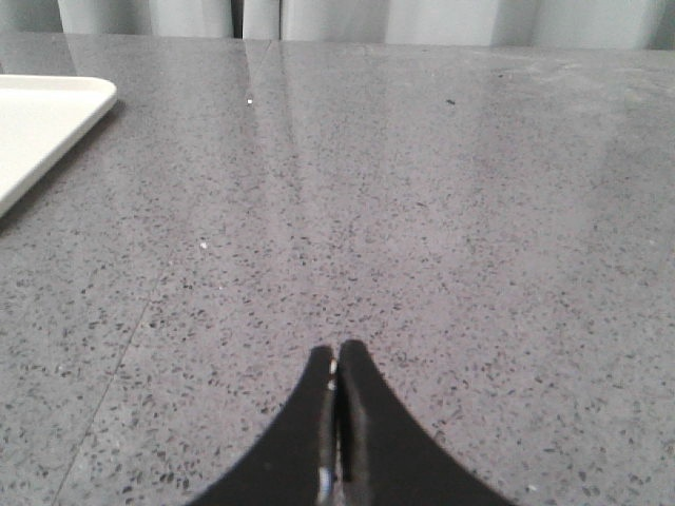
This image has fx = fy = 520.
* **closer: the spot at <628, 236> or the spot at <339, 159>:** spot at <628, 236>
* **closer to camera (the spot at <669, 75> vs the spot at <74, 108>):** spot at <74, 108>
* **the spot at <359, 375> vs the spot at <551, 314> farther:** spot at <551, 314>
